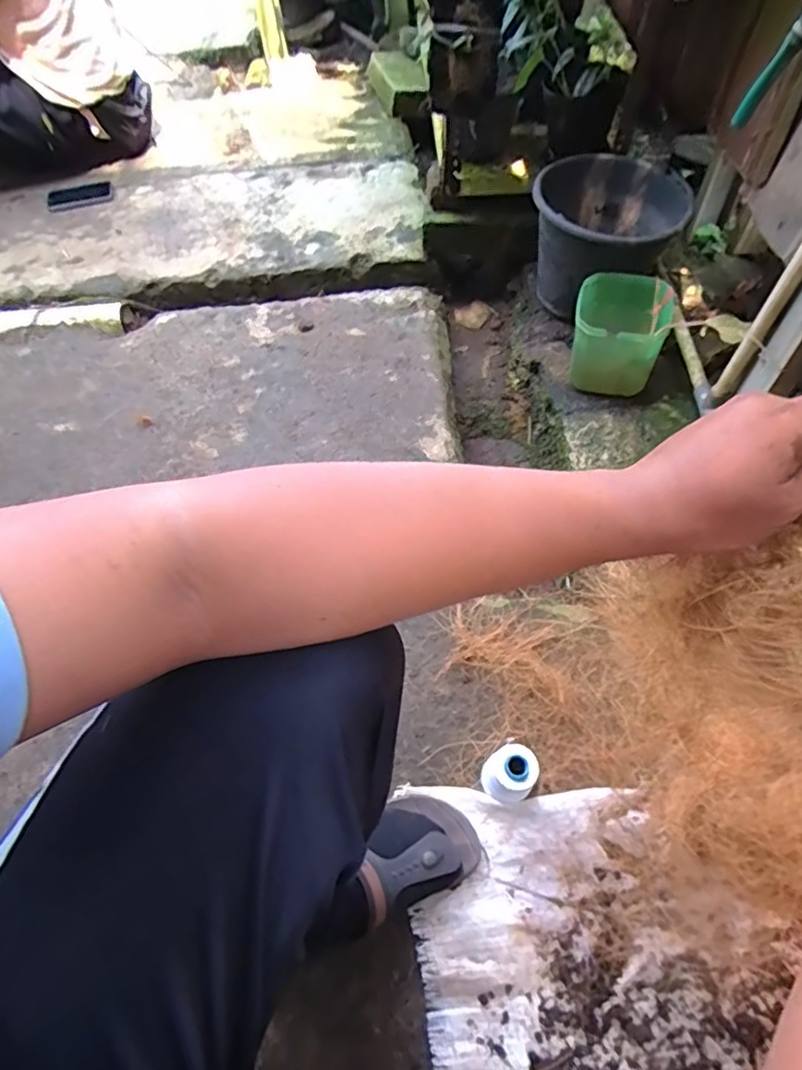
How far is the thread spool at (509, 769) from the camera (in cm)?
65.0
